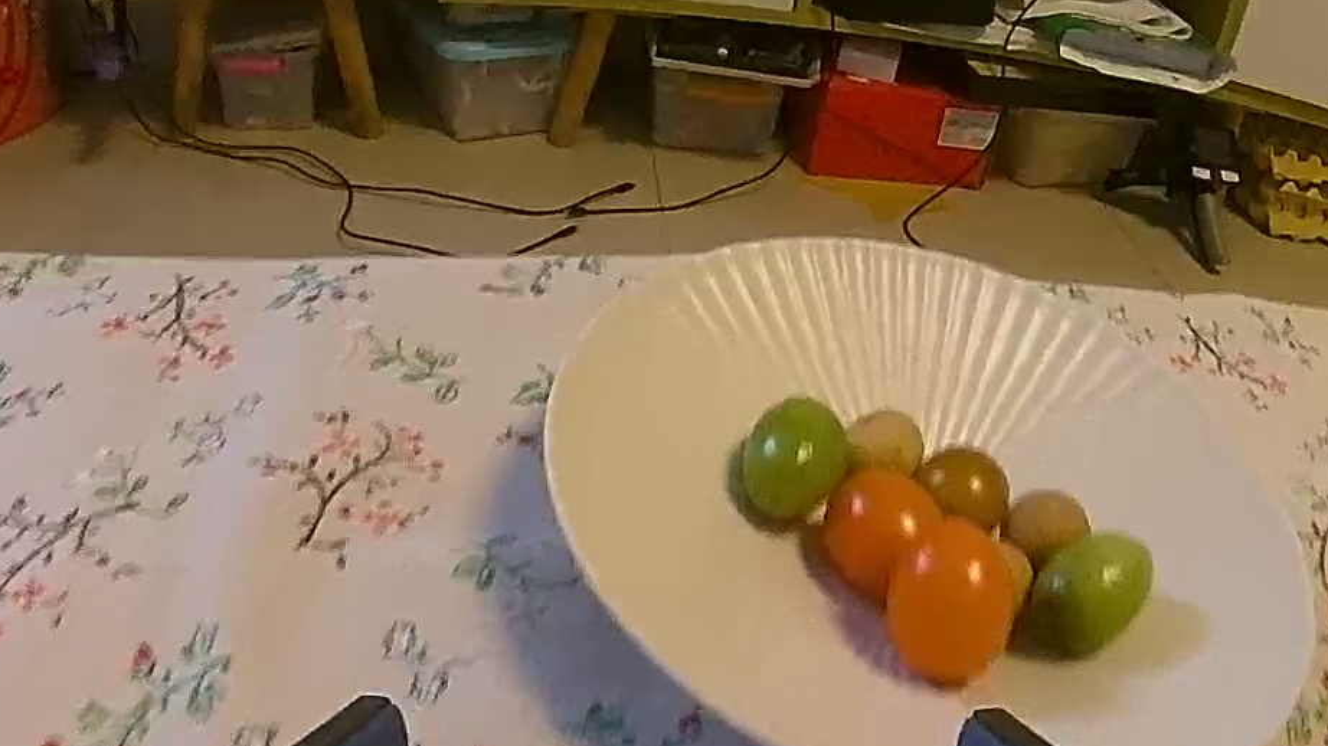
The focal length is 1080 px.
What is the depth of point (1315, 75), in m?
1.139
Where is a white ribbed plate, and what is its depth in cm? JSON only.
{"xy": [998, 363], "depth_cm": 33.5}
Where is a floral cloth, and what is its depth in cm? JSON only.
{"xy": [62, 524], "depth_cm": 26.5}
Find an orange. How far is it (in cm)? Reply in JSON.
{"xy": [877, 511], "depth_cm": 27.0}
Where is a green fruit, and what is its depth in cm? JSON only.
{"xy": [798, 454], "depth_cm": 27.8}
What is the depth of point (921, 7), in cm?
107.0
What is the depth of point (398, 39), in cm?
113.5
